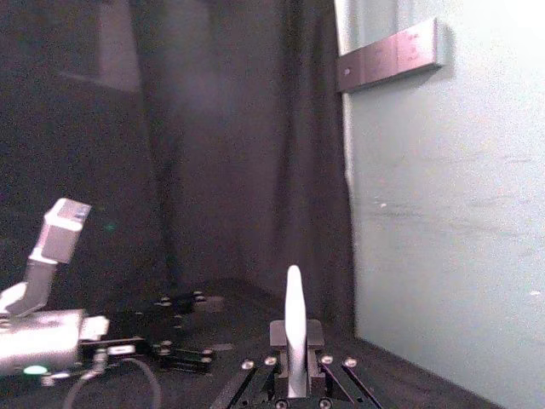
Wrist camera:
the depth at the spoon handle seen at x=293, y=311? Roughly is fine. Don't use digits.

one hundred forty-seven millimetres

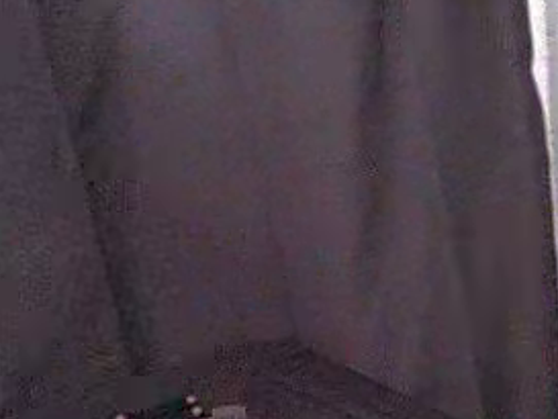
the depth at the spot at pixel x=411, y=48? Roughly is fine. Don't use digits.

eight hundred nineteen millimetres

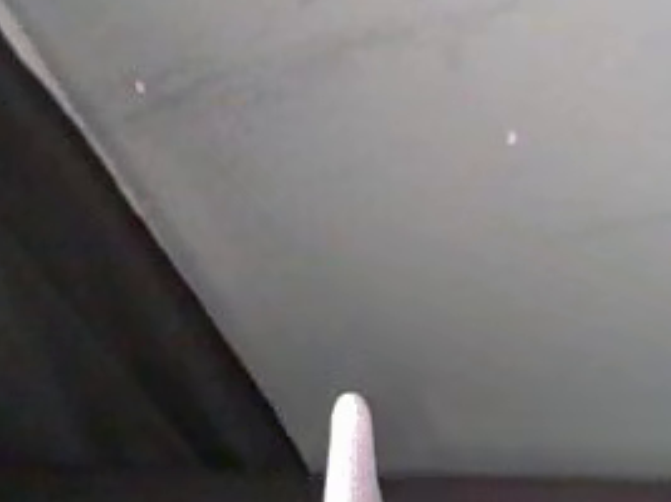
the depth at the spot at pixel x=564, y=146? Roughly is fine. Don't use digits.

seven hundred thirty-two millimetres

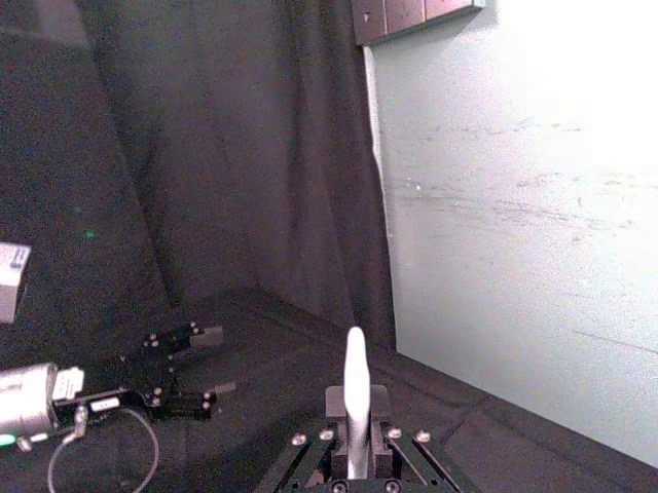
the depth at the spot at pixel x=505, y=325? Roughly is fine. Don't use digits.

seven hundred seventy-eight millimetres

